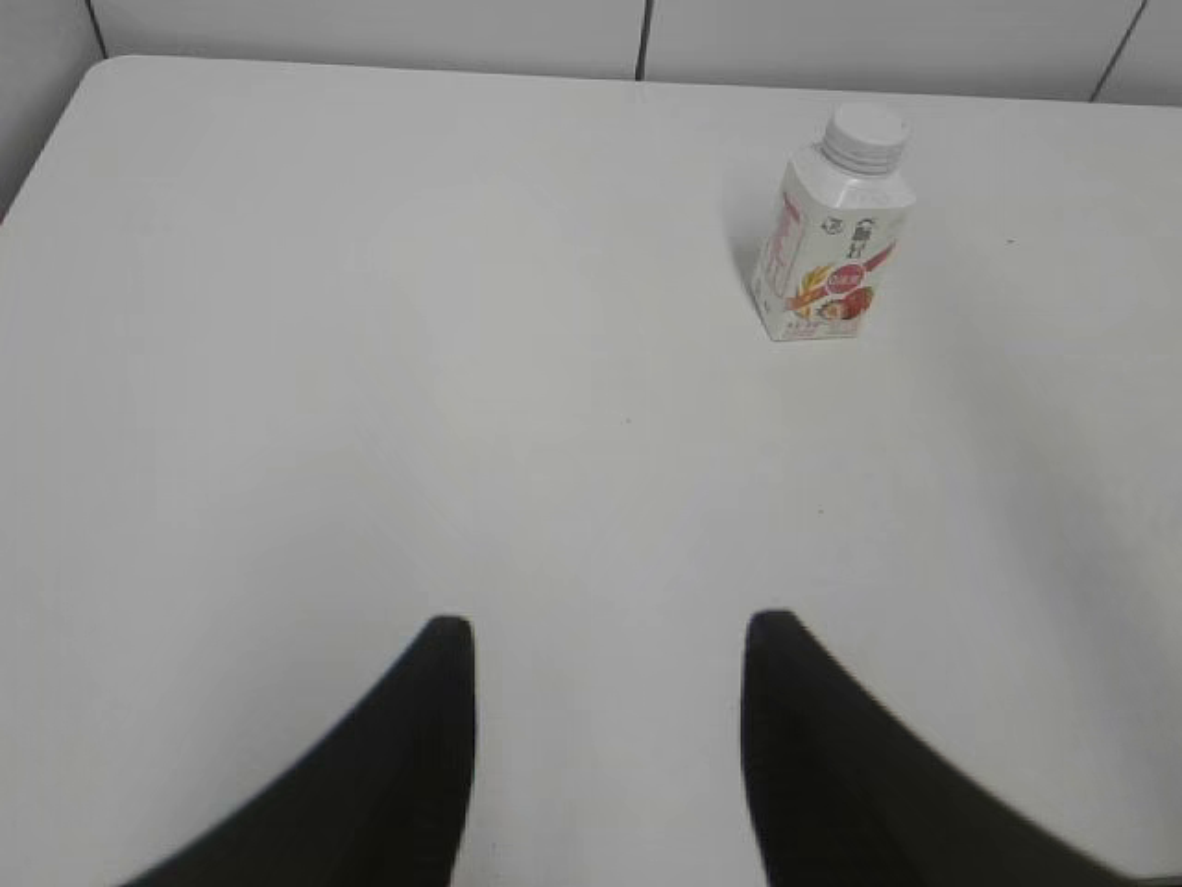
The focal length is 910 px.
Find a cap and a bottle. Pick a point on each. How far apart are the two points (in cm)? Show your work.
Cap: pixel (863, 143), depth ~ 41.5 cm
Bottle: pixel (843, 204), depth ~ 43.0 cm
Offset in the image plane ~ 2.5 cm
Depth offset = 43.0 - 41.5 = 1.5 cm
Distance = sqrt(offset in the image plane**2 + depth offset**2) = sqrt(2.5**2 + 1.5**2) = 2.9 cm
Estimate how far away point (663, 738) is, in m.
0.349
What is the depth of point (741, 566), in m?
0.403
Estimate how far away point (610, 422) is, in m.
0.456
